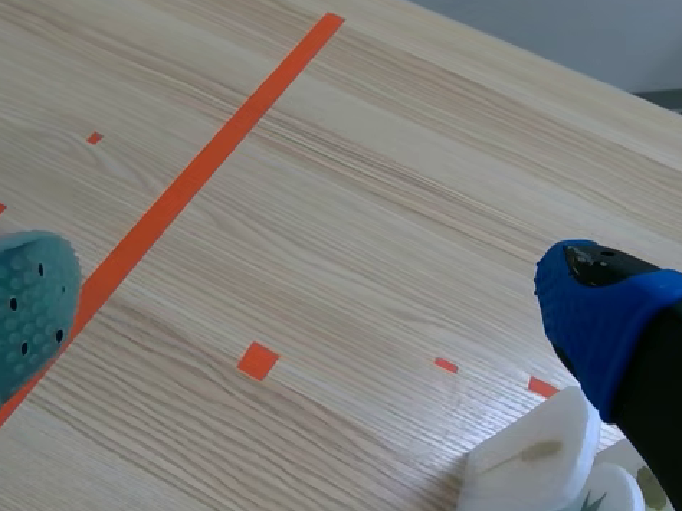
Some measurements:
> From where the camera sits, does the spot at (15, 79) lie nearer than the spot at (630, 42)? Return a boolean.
True
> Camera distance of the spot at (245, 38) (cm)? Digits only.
50.0
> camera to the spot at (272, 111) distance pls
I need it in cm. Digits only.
46.0
